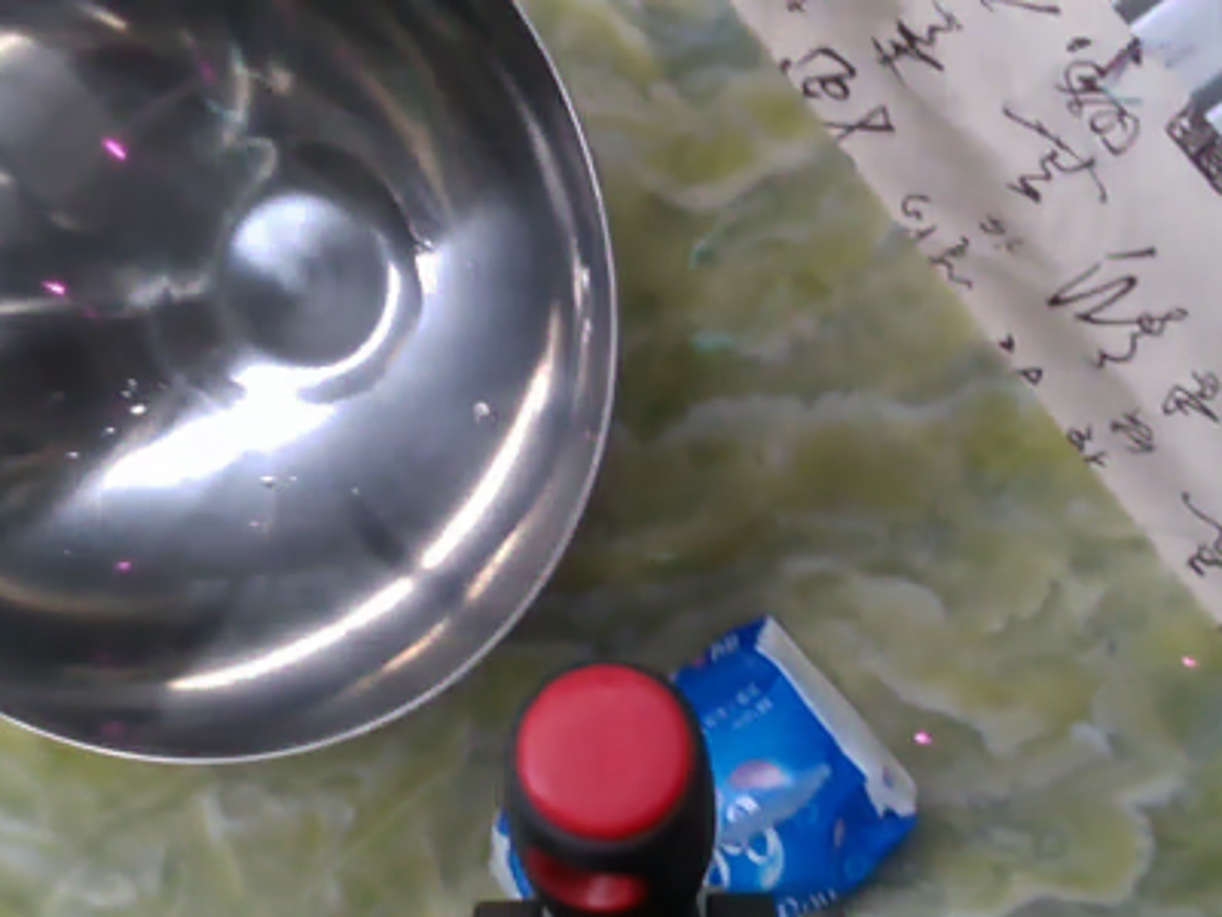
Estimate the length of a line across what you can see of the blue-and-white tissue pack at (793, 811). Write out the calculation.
Real span ≈ 10.4 cm
Opposite edges: (677, 673), (858, 888)
Span in the image = √((858 - 677)² + (888 - 673)²) = 281 px
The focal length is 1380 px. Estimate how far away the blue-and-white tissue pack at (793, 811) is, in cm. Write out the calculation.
Distance = focal length · real span / span in the image = 1380 · 10.4 / 281 = 51.1 cm
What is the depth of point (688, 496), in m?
0.528
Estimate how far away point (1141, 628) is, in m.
0.518
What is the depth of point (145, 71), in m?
0.446
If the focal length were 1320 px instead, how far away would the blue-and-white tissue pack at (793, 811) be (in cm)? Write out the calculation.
Distance = focal length · real span / span in the image = 1320 · 10.4 / 281 = 48.9 cm
